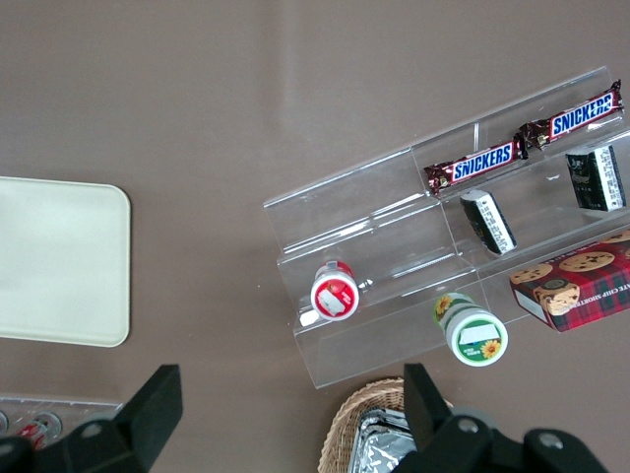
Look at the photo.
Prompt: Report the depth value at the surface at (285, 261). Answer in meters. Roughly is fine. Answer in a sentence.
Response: That's 0.58 meters.

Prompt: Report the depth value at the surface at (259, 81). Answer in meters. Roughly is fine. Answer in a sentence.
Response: That's 0.55 meters.

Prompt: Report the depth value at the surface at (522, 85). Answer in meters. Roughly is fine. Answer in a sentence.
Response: That's 0.54 meters.

